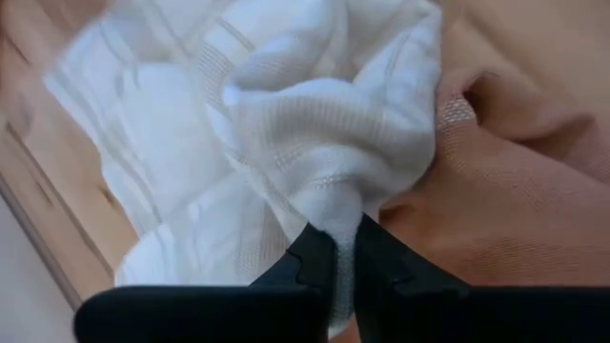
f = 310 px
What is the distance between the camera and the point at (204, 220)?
Close to 6.7 inches.
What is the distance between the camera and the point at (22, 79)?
Close to 11.0 inches.
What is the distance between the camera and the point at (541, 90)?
Close to 5.1 inches.
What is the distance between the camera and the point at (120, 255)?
Close to 10.1 inches.
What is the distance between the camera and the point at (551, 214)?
Close to 4.4 inches.
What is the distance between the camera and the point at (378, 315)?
Close to 2.7 inches.
